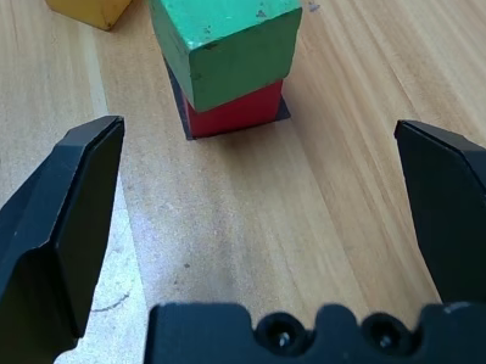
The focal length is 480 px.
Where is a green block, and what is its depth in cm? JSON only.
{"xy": [224, 9], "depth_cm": 15.2}
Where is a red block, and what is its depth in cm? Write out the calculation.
Pixel: (255, 108)
Opposite edges: (187, 116), (279, 103)
Span in pixels = √((279 - 187)² + (116 - 103)²) = 93 px
Real span ≈ 4.0 cm
Distance from the camera = focal length × real span / span in pixels = 480 × 4.0 / 93 = 20.6 cm
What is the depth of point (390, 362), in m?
0.055
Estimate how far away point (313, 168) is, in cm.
20.9
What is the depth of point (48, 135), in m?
0.218
